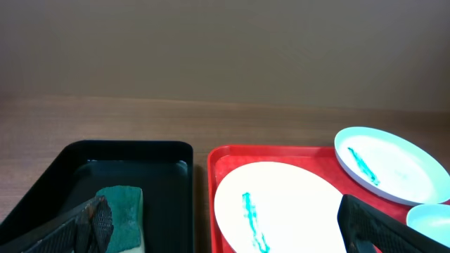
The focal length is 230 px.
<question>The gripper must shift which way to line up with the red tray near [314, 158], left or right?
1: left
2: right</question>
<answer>2</answer>
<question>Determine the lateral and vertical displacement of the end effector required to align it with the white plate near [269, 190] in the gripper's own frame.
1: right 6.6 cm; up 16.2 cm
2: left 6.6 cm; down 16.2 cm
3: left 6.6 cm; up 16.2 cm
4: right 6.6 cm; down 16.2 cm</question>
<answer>4</answer>
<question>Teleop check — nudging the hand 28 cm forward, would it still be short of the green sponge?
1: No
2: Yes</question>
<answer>1</answer>
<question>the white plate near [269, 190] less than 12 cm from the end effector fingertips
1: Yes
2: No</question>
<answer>2</answer>
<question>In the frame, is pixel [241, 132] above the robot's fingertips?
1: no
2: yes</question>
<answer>2</answer>
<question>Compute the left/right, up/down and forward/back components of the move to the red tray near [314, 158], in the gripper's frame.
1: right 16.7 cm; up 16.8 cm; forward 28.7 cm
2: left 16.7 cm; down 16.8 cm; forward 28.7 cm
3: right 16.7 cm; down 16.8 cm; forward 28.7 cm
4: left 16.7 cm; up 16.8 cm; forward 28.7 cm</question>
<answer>3</answer>
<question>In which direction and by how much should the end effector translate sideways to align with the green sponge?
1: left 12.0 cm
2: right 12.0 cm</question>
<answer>1</answer>
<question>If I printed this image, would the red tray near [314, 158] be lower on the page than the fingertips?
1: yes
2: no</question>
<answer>2</answer>
